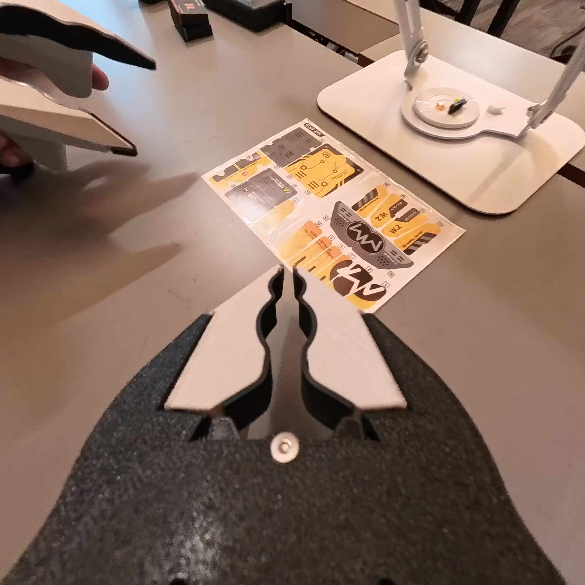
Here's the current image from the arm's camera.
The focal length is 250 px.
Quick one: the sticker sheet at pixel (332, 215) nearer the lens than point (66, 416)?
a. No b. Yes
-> a
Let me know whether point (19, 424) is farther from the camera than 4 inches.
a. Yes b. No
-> a
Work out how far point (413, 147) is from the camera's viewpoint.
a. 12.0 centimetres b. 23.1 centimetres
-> b
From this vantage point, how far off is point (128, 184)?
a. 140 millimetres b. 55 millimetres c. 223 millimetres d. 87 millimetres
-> c
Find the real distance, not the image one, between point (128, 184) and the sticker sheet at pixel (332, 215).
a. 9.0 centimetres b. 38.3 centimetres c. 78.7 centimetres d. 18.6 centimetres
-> d
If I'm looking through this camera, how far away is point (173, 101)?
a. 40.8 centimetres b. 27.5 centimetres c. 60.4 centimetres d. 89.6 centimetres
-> b
